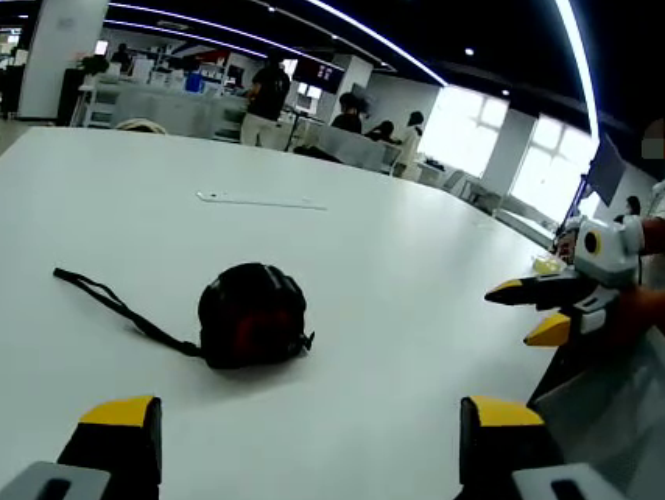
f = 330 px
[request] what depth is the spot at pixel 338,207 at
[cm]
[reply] It's roughly 81.6 cm from the lens.
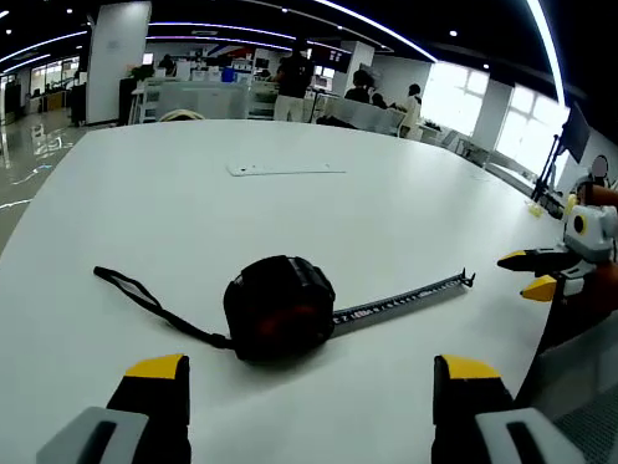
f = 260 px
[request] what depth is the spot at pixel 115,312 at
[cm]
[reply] It's roughly 19.7 cm from the lens.
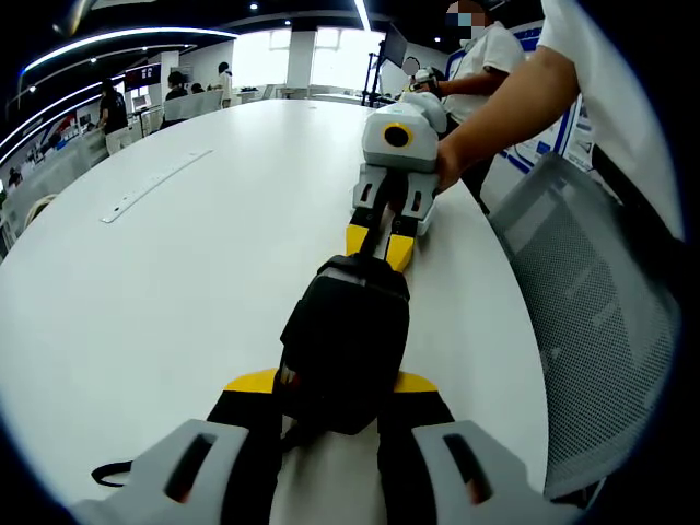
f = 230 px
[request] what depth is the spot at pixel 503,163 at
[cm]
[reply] It's roughly 165.0 cm from the lens.
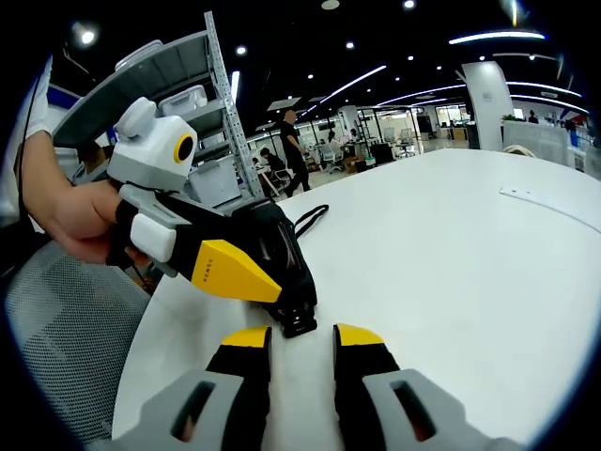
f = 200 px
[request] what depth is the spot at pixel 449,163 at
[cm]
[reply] It's roughly 45.4 cm from the lens.
